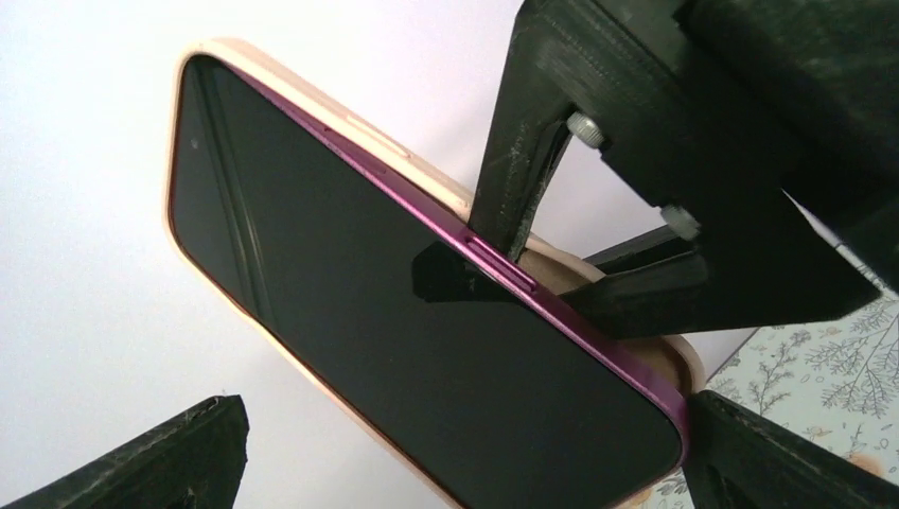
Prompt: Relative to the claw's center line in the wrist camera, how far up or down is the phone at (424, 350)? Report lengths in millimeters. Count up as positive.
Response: 2

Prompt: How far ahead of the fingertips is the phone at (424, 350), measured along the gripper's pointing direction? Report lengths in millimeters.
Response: 21

